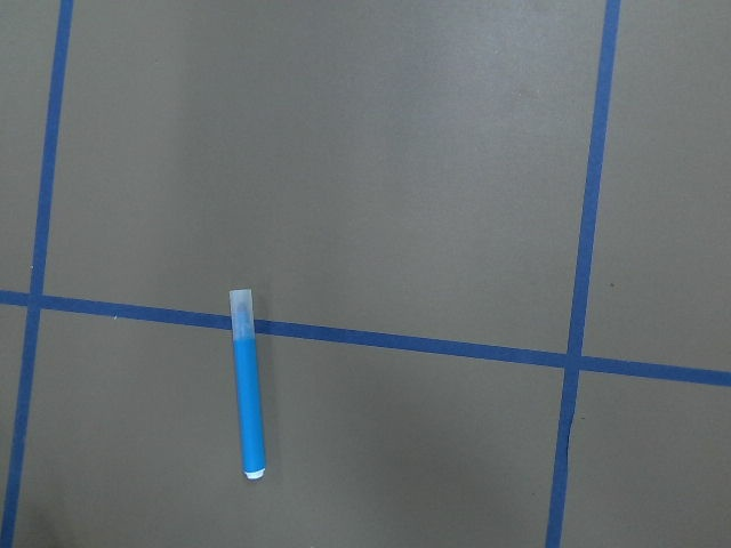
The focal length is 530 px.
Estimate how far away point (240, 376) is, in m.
0.37
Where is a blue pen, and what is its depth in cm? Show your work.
Location: (242, 311)
Opposite edges: (240, 290), (255, 478)
Span in the image = √((255 − 240)² + (478 − 290)²) = 189 px
Physical span ≈ 13.2 cm
Distance = focal length × physical span / span in the image = 530 × 13.2 / 189 = 37.0 cm
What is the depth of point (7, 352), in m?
0.39
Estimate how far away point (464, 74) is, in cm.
37.8
